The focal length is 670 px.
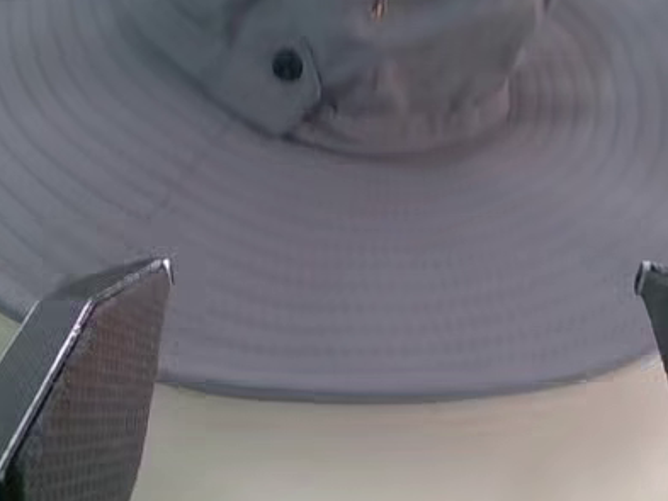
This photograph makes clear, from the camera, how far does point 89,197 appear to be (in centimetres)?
17.5

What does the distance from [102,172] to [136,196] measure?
0.012 metres

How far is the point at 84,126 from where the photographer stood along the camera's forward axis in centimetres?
18.9

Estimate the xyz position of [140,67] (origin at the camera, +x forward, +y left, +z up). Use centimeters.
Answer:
(20.5, 6.0, 5.7)

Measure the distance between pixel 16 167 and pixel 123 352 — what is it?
119 mm

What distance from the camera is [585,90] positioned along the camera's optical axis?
23.3 centimetres

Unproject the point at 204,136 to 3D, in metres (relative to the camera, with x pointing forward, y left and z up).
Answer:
(0.195, 0.038, 0.033)

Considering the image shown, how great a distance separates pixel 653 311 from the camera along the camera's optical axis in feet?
0.332

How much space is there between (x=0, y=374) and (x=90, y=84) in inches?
6.07

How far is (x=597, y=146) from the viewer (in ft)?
0.720

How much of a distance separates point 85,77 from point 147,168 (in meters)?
0.041

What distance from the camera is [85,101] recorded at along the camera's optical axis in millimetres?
195

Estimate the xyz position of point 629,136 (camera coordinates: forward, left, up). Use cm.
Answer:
(22.2, -9.6, 3.7)

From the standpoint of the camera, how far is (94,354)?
7.1 centimetres

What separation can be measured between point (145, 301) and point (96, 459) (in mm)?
22

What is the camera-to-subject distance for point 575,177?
0.690ft

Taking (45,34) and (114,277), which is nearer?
(114,277)

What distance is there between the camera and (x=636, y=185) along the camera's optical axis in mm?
209

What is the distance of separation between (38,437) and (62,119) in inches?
5.89
